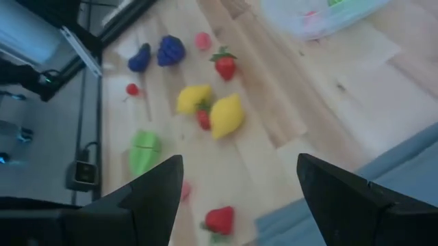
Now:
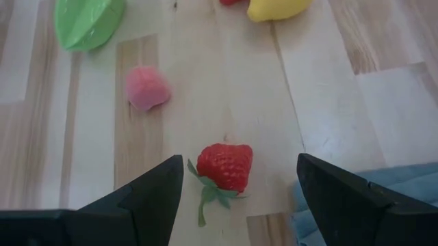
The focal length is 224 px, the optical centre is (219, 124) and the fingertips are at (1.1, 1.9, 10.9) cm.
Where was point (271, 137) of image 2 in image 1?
[242, 197]
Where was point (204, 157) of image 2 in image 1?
[206, 218]
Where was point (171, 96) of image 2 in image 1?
[191, 187]
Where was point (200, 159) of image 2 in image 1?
[206, 220]
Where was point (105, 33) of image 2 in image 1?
[153, 162]
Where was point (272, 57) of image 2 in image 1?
[234, 154]
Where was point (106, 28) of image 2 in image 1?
[154, 160]
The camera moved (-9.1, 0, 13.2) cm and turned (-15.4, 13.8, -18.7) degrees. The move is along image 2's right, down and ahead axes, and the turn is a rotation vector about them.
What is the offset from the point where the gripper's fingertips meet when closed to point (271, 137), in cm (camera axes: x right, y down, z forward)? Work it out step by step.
Match in image 1: (242, 197)
Lens distortion: small
Without the rotation = (242, 197) rotated by (15.4, -13.8, 18.7) degrees = (174, 130)
Shift in x = 174 − 271 = -97 px
Pixels from centre = 174 − 219 = -45 px
Depth = (focal length × move right − pixels from centre × move ahead) ÷ shift = (224 × (-9.1) − (-45) × 13.2) ÷ (-97) = (-2038.4 − (-594)) ÷ (-97) = -1444.4 ÷ (-97) = 14.9 cm
Right of the camera = (x − centre x) × depth ÷ focal length = (271 − 219) × 14.9 ÷ 224 = 3.5 cm
Down from the camera = (y − centre y) × depth ÷ focal length = (137 − 124) × 14.9 ÷ 224 = 0.9 cm
Offset = (right, down, depth) − fingertips = (3.5, 0.9, 14.9) − (1.1, 1.9, 10.9) = (2.4, -1.0, 4.0) cm
If I closed now, would that point be between the fingertips? no
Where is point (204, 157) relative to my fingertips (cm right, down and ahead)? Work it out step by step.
Match in image 1: (206, 218)
Lens distortion: small
Without the rotation = (206, 218) rotated by (15.4, -13.8, 18.7) degrees = (133, 139)
Shift in x = 133 − 204 = -71 px
Pixels from centre = 133 − 219 = -86 px
Depth = (focal length × move right − pixels from centre × move ahead) ÷ shift = (224 × (-9.1) − (-86) × 13.2) ÷ (-71) = (-2038.4 − (-1135.2)) ÷ (-71) = -903.2 ÷ (-71) = 12.7 cm
Right of the camera = (x − centre x) × depth ÷ focal length = (204 − 219) × 12.7 ÷ 224 = -0.9 cm
Down from the camera = (y − centre y) × depth ÷ focal length = (157 − 124) × 12.7 ÷ 224 = 1.9 cm
Offset = (right, down, depth) − fingertips = (-0.9, 1.9, 12.7) − (1.1, 1.9, 10.9) = (-2.0, 0.0, 1.8) cm
If I closed now, would that point be between the fingertips? no
